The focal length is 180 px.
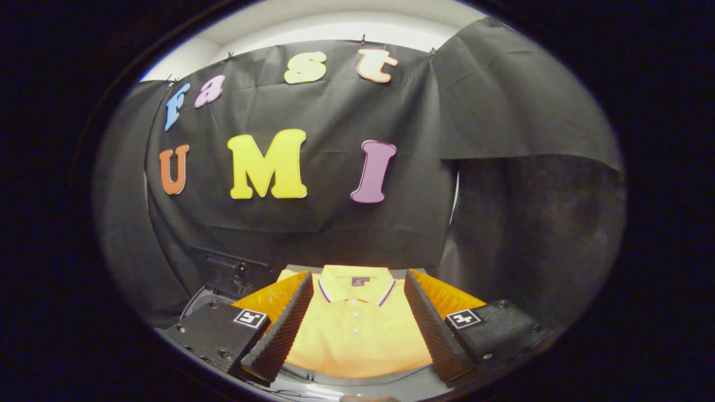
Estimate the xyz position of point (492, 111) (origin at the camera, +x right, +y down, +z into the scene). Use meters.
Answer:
(0.357, -0.287, 0.325)

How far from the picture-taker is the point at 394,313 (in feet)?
0.79

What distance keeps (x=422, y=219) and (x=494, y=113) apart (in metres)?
0.54

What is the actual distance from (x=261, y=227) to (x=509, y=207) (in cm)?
94.1

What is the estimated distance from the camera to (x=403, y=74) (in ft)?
1.89

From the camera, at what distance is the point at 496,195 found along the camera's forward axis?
441mm

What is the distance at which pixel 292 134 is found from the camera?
0.62 metres

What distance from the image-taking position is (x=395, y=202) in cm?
73.1

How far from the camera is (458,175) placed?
0.64 metres

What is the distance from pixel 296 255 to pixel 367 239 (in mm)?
338

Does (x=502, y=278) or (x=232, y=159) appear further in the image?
(x=232, y=159)

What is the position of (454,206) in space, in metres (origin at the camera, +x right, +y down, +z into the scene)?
(0.380, 0.017, 0.674)

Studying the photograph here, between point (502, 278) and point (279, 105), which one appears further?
point (279, 105)

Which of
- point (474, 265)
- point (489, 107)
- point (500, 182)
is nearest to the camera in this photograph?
point (489, 107)

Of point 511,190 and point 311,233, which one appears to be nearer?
point 511,190

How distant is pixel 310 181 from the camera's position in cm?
68.5

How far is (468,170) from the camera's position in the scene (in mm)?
573

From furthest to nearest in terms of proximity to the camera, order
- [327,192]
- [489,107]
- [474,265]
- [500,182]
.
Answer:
[327,192] > [474,265] > [500,182] > [489,107]

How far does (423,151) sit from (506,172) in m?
0.34

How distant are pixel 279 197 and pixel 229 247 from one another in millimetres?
441

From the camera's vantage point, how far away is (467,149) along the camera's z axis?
1.580 ft

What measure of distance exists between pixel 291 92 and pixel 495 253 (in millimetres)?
1022

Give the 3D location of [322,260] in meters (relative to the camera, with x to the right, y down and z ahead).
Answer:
(-0.188, 0.307, 0.781)
